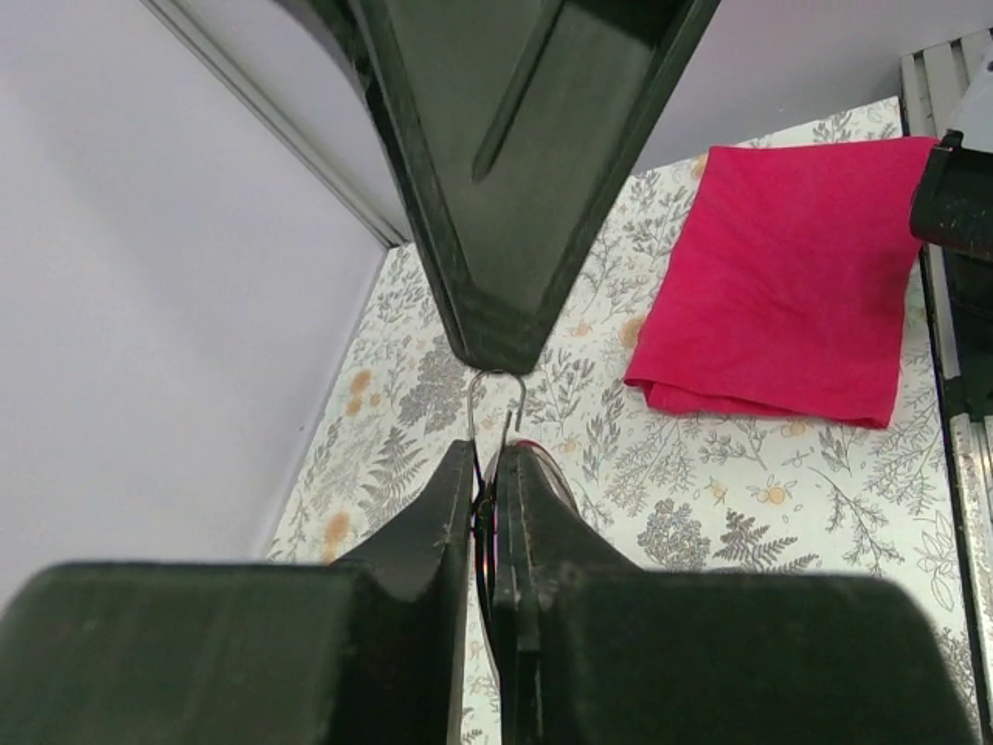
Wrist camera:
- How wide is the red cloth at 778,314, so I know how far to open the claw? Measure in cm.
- 21.0 cm
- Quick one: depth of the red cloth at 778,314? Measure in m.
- 0.515 m
